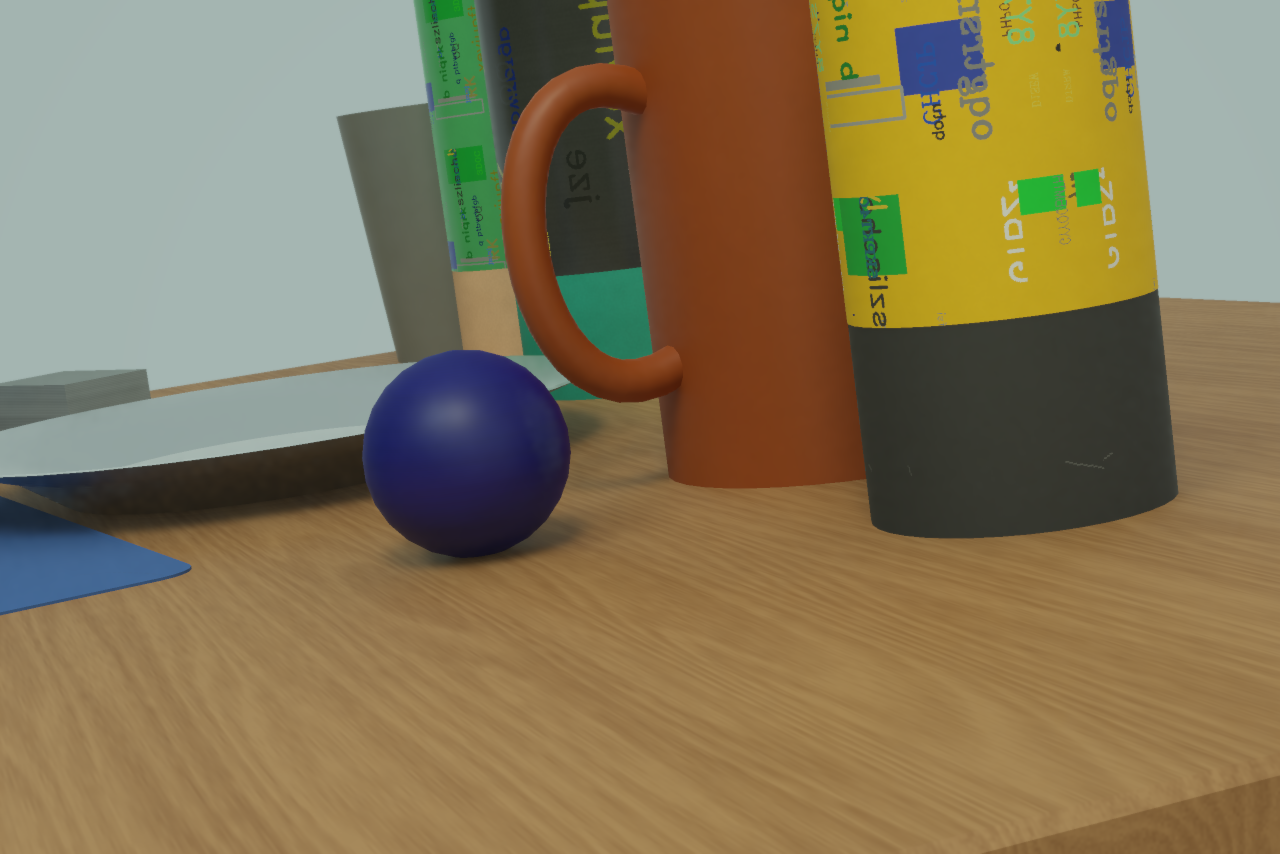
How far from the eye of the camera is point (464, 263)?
804 mm

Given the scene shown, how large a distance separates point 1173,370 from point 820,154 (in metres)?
0.16

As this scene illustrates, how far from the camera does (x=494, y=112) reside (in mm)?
719

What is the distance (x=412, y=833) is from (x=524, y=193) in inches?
9.25

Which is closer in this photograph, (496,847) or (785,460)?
(496,847)

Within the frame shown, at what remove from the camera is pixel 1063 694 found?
301 millimetres

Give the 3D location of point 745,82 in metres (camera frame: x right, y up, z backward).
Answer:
(0.023, 0.075, -0.483)

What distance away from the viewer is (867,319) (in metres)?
0.42

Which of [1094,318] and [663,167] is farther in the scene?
[663,167]

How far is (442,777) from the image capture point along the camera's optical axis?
0.30m

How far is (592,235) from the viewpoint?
2.288 ft

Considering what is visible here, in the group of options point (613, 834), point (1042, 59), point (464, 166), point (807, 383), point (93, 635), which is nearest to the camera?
point (613, 834)

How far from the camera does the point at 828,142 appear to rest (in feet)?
1.40

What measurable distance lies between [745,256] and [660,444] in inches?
4.25

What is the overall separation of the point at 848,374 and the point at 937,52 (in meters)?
0.11

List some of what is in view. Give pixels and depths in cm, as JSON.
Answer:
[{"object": "ball", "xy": [466, 453], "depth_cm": 43.7}]

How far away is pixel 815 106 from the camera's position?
1.579 ft

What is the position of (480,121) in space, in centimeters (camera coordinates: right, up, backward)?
(-5.6, 10.8, -78.5)
